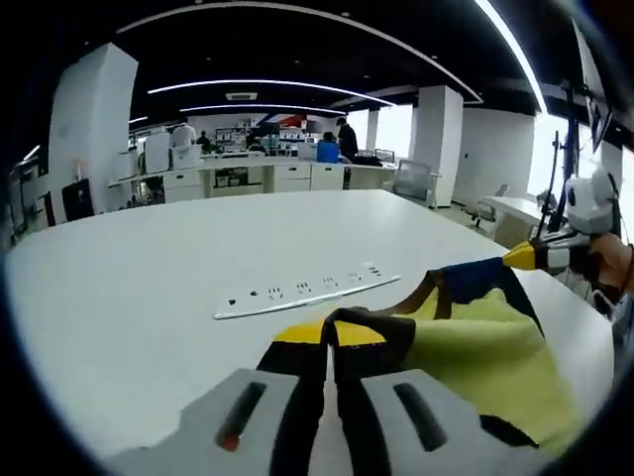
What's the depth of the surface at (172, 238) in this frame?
approximately 1.3 ft
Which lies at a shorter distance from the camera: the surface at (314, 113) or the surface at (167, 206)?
the surface at (167, 206)
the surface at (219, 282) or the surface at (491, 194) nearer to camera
the surface at (219, 282)
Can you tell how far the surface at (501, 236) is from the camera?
approximately 6.1 ft
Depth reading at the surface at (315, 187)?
approximately 7.3 ft
